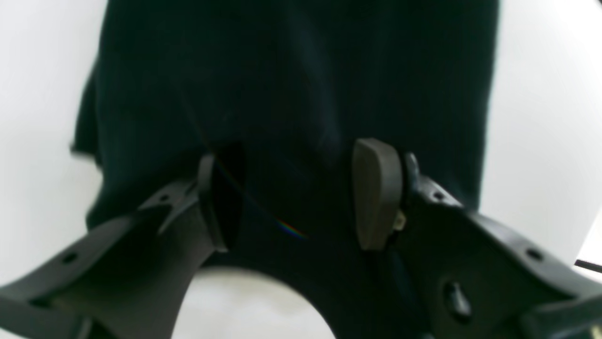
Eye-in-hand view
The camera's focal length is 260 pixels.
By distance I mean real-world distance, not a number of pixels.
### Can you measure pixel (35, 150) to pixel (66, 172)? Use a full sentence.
Measured in 3D, the distance from pixel (35, 150) to pixel (66, 172) is 2.0 centimeters.

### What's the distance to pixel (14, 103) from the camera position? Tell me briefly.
In camera coordinates, pixel (14, 103) has a depth of 13.1 centimeters.

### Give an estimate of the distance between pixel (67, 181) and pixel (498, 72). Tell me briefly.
The 3D distance between pixel (67, 181) and pixel (498, 72) comes to 26.1 centimeters.

